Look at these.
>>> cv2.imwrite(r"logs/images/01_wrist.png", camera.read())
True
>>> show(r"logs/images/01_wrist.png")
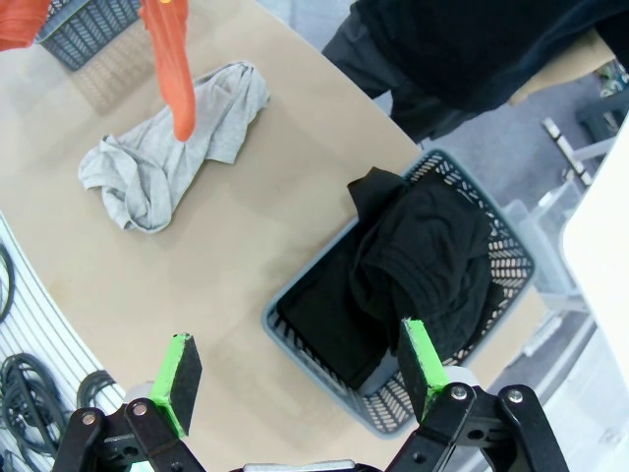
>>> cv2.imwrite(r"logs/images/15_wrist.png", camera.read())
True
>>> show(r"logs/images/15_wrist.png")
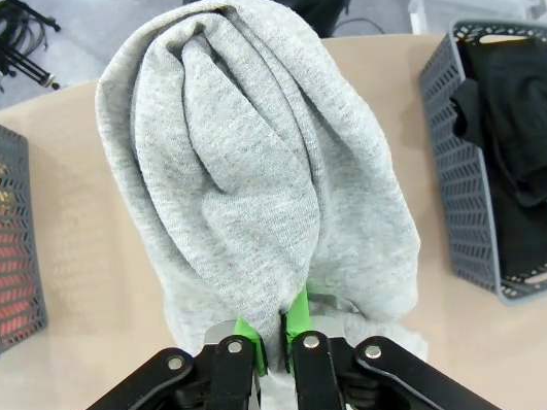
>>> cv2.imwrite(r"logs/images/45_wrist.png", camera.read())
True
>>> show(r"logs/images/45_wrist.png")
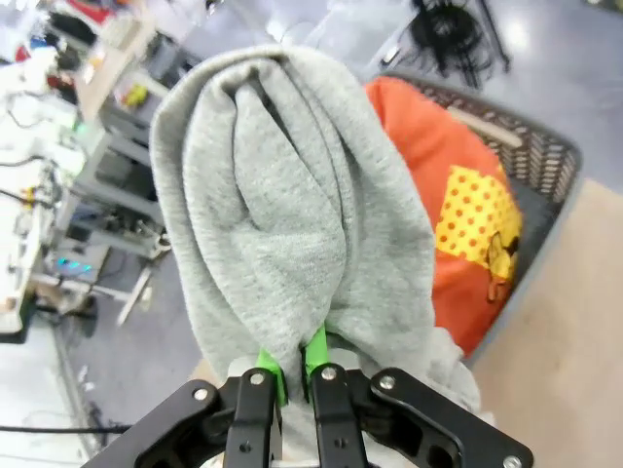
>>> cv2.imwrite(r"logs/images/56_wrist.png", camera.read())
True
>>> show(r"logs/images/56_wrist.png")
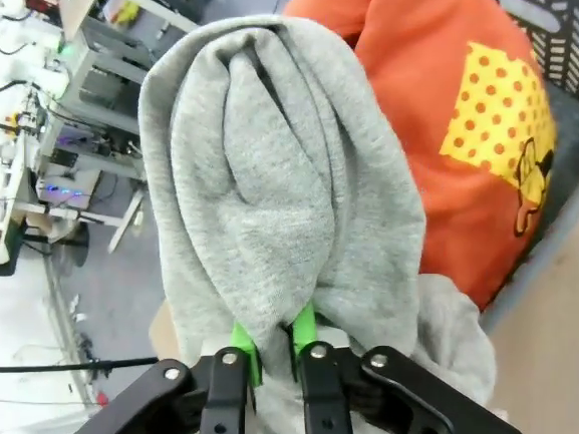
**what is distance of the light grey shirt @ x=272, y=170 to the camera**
10.5 cm

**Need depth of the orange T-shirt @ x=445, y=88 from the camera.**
18.9 cm

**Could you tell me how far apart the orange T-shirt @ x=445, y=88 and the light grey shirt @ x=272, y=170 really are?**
14.1 cm

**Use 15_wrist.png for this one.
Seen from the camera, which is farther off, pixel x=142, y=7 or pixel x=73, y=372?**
pixel x=142, y=7

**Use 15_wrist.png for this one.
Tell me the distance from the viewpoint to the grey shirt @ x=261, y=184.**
11.8 cm

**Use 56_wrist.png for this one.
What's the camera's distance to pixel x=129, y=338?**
203.4 cm

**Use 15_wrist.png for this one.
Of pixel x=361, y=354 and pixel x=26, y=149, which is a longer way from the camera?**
pixel x=26, y=149

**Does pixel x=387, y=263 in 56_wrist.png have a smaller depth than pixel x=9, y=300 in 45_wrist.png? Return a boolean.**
true

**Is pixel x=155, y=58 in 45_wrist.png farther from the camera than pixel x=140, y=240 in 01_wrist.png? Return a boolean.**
true

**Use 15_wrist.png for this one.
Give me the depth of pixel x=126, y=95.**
11.5 cm

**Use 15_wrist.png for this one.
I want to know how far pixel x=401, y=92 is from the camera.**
44.8 cm

